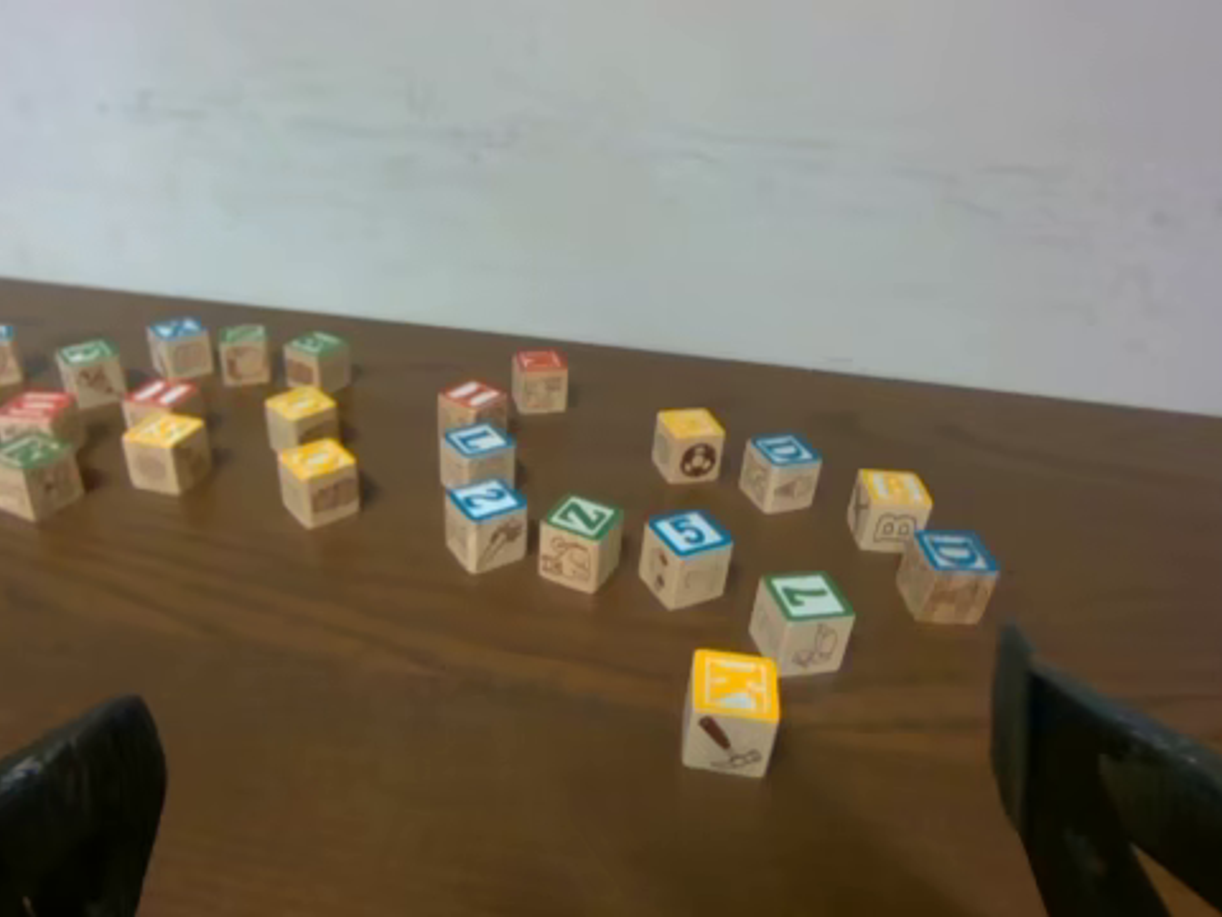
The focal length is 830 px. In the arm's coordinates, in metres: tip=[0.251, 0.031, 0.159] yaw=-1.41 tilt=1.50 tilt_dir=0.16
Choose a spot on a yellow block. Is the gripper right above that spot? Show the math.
Yellow block: pixel (734, 678)
Spot straight below the gripper: below the image
Error right in the image ≈ 0.068 m
Error up in the image ≈ 0.155 m
Image right, in the arm's axes = (cos(yaw), sin(yaw)) = (cos(-1.41), sin(-1.41)) = (0.160, -0.987)
Image up, in the arm's axes = (-sin(yaw), cos(yaw)) = (0.987, 0.160)
Move = error right × image right + error up × image up = 0.068 × (0.160, -0.987) + 0.155 × (0.987, 0.160) = (0.164, -0.042) m
New position = tip + move = (0.251, 0.031) + (0.164, -0.042) = (0.415, -0.011) m
Distance to move = √(0.164² + (-0.042)²) = 0.169 m
Lined up (within 0.02 m)? 0.169 ≥ 0.02, so no
